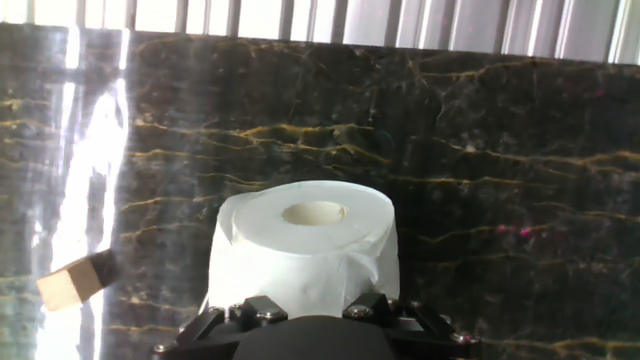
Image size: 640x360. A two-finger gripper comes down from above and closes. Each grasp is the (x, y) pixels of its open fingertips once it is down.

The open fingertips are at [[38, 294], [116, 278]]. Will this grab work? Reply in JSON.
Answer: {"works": true}

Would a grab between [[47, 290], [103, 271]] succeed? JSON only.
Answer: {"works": true}

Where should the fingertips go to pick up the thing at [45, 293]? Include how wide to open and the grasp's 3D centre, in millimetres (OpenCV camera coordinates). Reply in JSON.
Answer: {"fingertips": [[28, 269], [125, 289]], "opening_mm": 83, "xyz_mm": [-202, 85, 372]}

